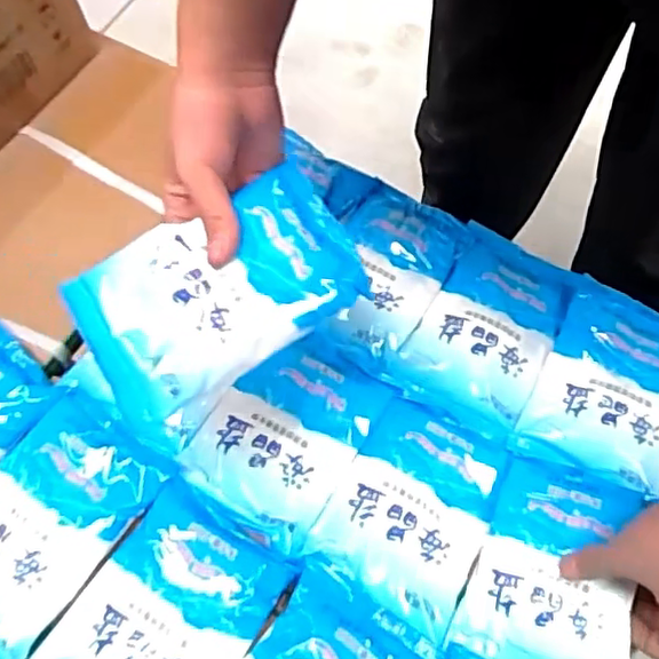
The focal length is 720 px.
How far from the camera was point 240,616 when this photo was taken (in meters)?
0.49

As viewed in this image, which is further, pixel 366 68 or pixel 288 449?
pixel 366 68

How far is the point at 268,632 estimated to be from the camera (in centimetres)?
49.2

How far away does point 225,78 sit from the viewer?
43.8cm

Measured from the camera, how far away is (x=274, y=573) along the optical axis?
1.642 feet

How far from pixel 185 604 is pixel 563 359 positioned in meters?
0.32

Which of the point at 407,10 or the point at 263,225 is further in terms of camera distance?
the point at 407,10

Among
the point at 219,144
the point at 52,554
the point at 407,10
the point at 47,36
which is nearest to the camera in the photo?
the point at 219,144

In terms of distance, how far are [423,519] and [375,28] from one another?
3.706 ft

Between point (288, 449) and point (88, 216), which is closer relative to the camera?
point (288, 449)

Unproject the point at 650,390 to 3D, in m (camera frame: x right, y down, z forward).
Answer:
(0.248, 0.048, 0.538)

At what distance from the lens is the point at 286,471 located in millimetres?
537

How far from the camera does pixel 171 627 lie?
1.593 feet

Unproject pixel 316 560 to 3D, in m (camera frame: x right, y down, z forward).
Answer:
(-0.007, 0.156, 0.508)

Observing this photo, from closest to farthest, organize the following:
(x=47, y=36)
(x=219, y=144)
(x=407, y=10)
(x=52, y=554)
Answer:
(x=219, y=144)
(x=52, y=554)
(x=47, y=36)
(x=407, y=10)

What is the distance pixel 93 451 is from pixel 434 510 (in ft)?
0.82

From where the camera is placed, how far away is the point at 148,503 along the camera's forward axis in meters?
0.53

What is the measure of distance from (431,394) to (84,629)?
0.28 m

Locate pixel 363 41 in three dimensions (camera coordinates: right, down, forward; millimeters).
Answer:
(66, -569, 1387)

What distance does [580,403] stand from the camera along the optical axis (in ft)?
1.79

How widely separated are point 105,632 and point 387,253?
0.34 metres

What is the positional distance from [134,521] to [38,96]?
41.5 centimetres

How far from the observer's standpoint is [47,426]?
0.56 meters
